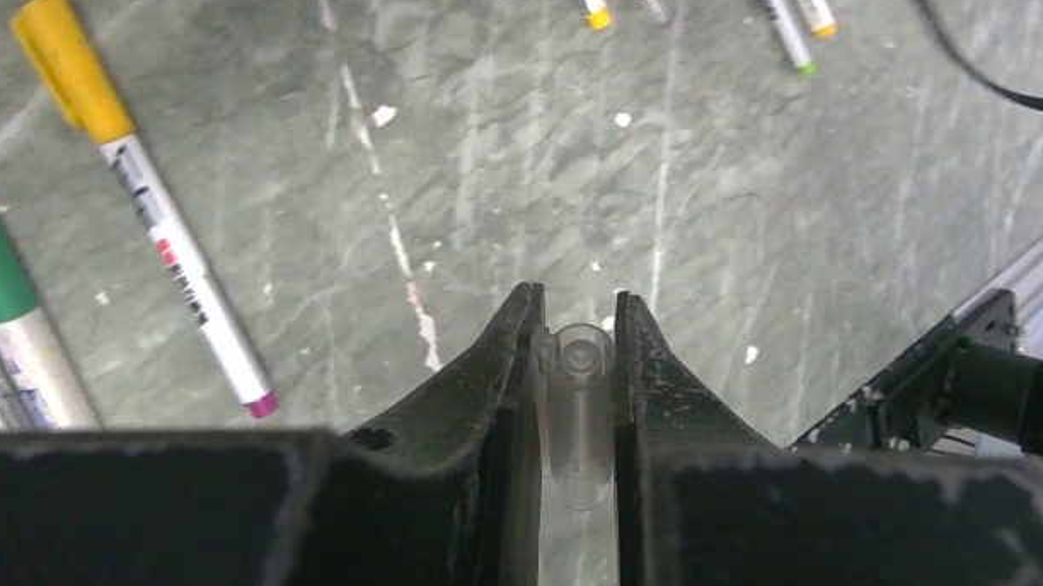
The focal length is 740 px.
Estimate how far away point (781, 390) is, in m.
0.435
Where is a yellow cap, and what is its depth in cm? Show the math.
Location: (45, 28)
Edge pixels: (47, 86), (97, 58)
Apparent span = √((97 - 47)² + (86 - 58)²) = 57 px
Physical span ≈ 1.6 cm
Distance = focal length · physical span / apparent span = 740 · 1.6 / 57 = 20.8 cm
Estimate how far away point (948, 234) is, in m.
0.539
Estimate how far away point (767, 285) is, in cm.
41.5
